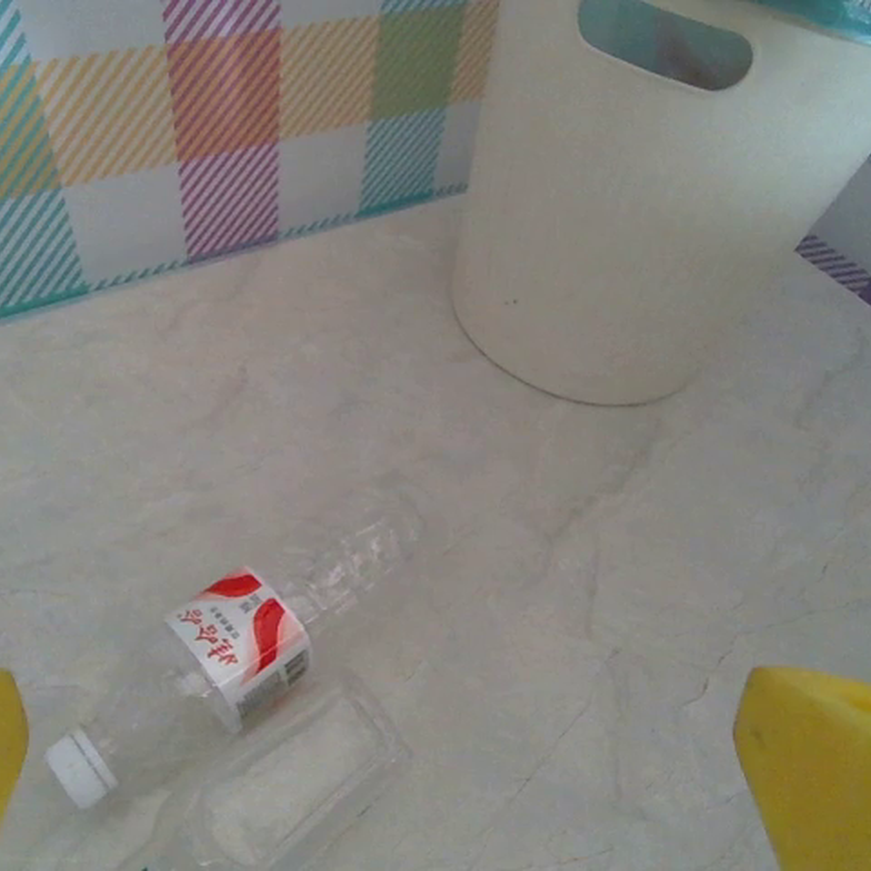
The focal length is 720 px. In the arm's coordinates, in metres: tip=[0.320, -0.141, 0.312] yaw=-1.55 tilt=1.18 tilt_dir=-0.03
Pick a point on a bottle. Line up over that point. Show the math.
Bottle: pixel (229, 652)
Where the gripper would land: below the picture
Offset right in the picture ≈ -0.040 m
Offset up in the picture ≈ 0.107 m
Picture right, in the arm's axes = (cos(yaw), sin(yaw)) = (cos(-1.55), sin(-1.55)) = (0.021, -1.000)
Picture up, in the arm's axes = (-sin(yaw), cos(yaw)) = (1.000, 0.021)
Move = offset right × picture right + offset up × picture up = -0.040 × (0.021, -1.000) + 0.107 × (1.000, 0.021) = (0.106, 0.042) m
Target = tip + move = (0.320, -0.141) + (0.106, 0.042) = (0.426, -0.099) m
Length of the move = √(0.106² + 0.042²) = 0.114 m
Lined up already (within 0.02 m)? 0.114 ≥ 0.02, so no
